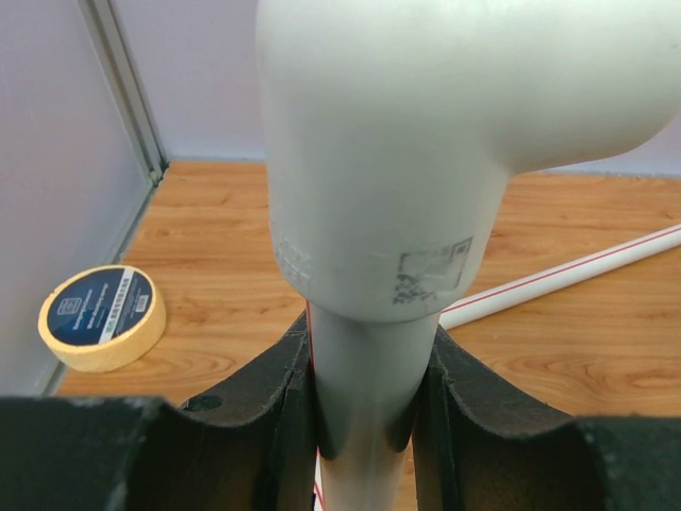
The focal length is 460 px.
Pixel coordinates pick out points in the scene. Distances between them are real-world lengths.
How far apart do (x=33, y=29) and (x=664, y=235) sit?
2.419 ft

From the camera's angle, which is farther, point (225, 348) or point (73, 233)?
point (73, 233)

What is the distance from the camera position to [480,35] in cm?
4.7

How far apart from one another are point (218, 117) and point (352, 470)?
627 mm

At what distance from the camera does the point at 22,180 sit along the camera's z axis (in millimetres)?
467

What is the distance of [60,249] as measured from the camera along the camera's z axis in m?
0.522

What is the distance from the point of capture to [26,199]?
1.547 feet

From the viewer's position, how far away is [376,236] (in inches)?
2.50

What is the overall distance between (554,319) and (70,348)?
47.5 centimetres

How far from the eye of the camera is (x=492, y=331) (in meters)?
0.472

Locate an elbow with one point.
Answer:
(426, 139)

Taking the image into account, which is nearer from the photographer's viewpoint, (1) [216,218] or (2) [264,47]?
(2) [264,47]

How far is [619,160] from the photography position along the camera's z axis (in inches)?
26.05

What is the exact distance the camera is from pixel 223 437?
4.3cm

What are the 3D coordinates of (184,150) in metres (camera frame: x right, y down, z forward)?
(-0.232, -0.157, 0.707)

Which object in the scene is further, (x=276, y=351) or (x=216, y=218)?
(x=216, y=218)

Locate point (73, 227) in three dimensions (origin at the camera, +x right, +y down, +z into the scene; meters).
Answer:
(-0.303, -0.032, 0.544)

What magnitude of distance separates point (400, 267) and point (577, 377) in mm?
445
